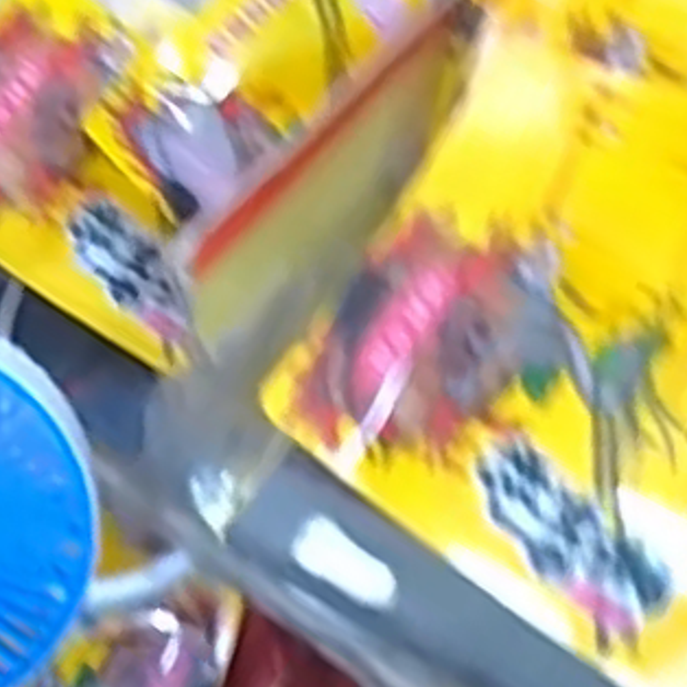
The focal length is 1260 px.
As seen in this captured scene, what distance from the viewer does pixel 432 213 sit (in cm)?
47.6

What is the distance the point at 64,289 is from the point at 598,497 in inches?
9.36

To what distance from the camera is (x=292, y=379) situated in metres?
0.47

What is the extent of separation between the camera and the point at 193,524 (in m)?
0.51

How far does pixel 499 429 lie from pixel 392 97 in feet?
0.56

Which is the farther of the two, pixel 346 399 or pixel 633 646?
pixel 346 399

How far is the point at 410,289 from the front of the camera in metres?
0.47

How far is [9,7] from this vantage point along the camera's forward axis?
0.53 metres

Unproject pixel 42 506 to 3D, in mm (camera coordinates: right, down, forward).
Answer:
(-109, 59, 452)

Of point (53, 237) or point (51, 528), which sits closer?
point (51, 528)

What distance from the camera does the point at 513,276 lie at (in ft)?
1.54

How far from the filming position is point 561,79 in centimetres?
49.7

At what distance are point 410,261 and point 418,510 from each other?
0.299ft

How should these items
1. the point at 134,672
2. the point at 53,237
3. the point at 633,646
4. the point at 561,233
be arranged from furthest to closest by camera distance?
1. the point at 134,672
2. the point at 53,237
3. the point at 561,233
4. the point at 633,646

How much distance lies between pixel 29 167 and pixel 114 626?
272 millimetres

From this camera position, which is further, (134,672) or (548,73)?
(134,672)

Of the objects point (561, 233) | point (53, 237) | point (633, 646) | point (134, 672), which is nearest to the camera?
point (633, 646)

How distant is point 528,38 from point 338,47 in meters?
0.10

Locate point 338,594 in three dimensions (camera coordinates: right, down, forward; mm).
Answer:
(-3, 86, 443)

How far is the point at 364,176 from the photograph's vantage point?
22.02 inches

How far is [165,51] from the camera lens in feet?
1.73

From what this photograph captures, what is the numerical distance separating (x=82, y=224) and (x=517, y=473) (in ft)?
0.71

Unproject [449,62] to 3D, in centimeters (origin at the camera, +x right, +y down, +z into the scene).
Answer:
(4.7, -12.5, 55.8)
